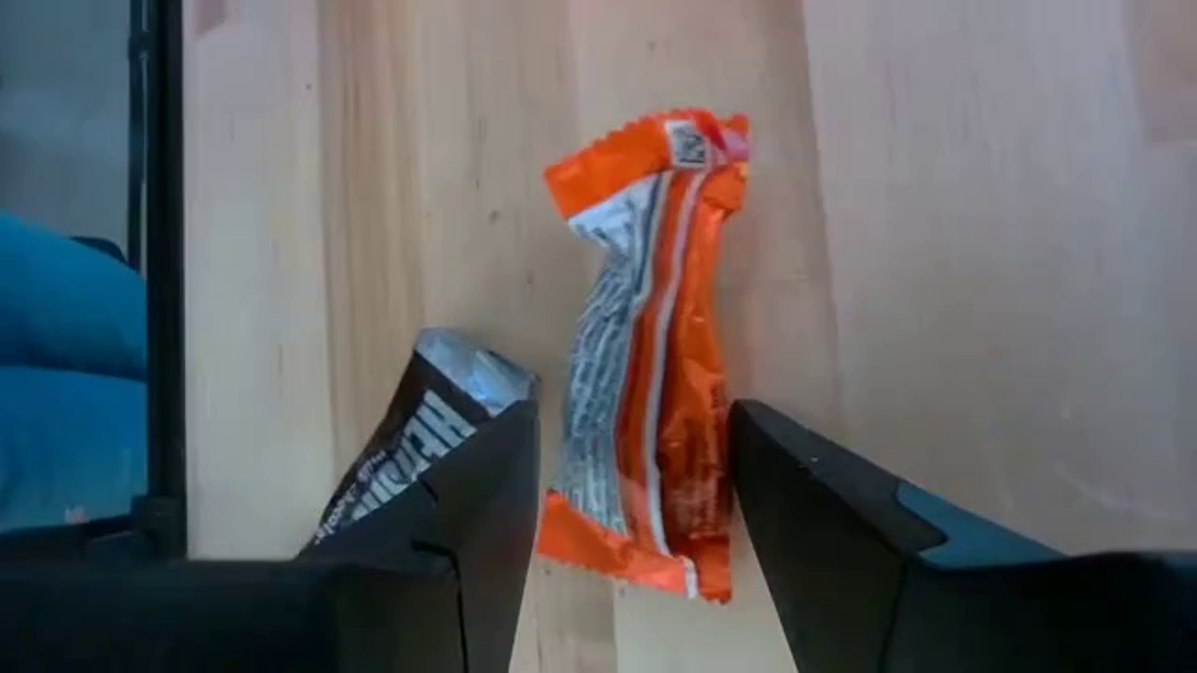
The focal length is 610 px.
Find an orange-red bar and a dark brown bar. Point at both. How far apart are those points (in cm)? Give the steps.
Orange-red bar: pixel (646, 440), depth ≈ 9.7 cm
Dark brown bar: pixel (416, 449), depth ≈ 12.7 cm
Offset in the image plane ≈ 4.6 cm
Depth offset = 12.7 - 9.7 = 3.0 cm
Straight-line distance = sqrt(offset in the image plane^2 + depth offset^2) = sqrt(4.6^2 + 3.0^2) = 5.5 cm
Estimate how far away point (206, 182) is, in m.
0.185
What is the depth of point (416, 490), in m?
0.073
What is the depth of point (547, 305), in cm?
12.8
